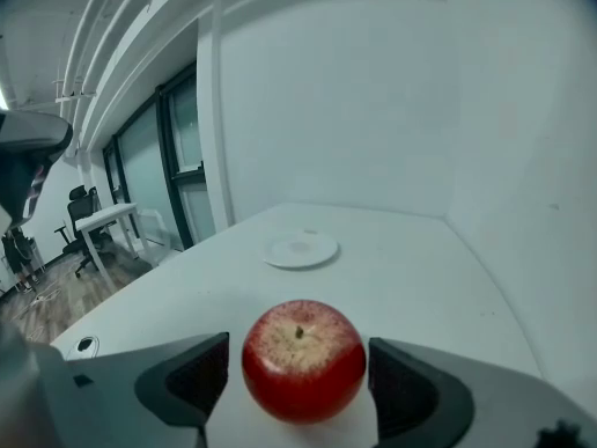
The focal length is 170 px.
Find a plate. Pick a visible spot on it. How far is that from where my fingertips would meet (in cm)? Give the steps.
Where the fingertips would meet: pixel (285, 332), depth: about 10.7 cm
Plate: pixel (301, 249), depth: about 32.9 cm
Ahead = object depth - fingertip depth = 32.9 - 10.7 = 22.2 cm
Right of the fingertips: about 1.6 cm
Down from the fingertips: about -5.5 cm
Distance = sqrt(ahead^2 + right^2 + down^2) = sqrt(22.2^2 + 1.6^2 + (-5.5)^2) = 22.9 cm
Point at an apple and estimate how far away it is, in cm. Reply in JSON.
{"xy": [303, 361], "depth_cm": 6.9}
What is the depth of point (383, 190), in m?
0.540
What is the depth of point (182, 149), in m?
1.272
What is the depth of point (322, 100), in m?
0.482
